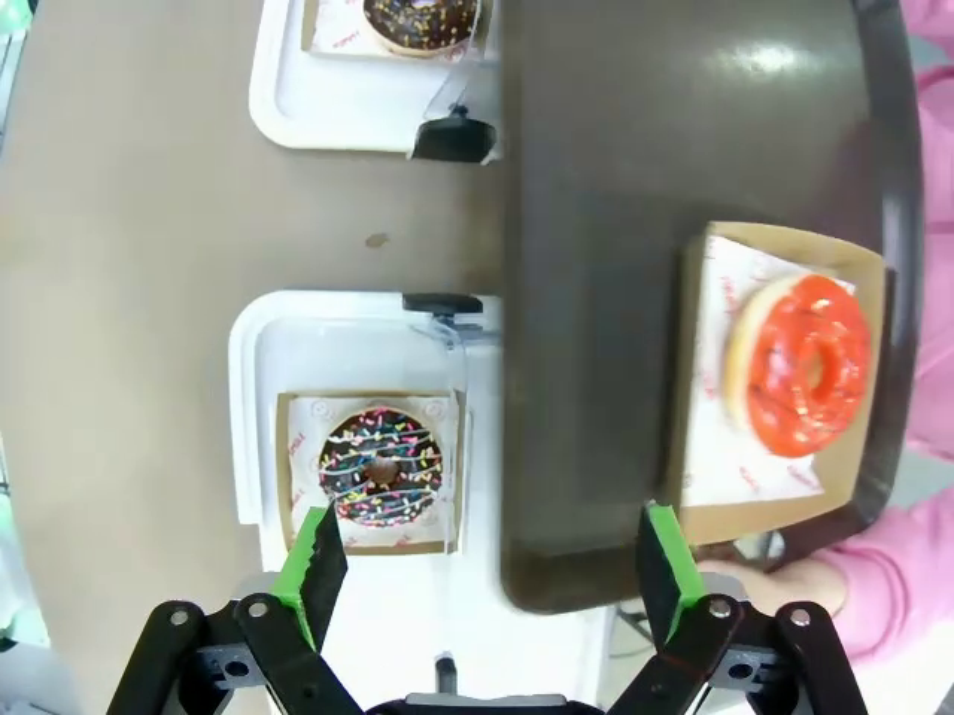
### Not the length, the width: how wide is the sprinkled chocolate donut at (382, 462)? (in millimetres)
Approx. 90 mm

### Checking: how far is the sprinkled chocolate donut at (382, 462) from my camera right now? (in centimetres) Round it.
Approx. 39 cm

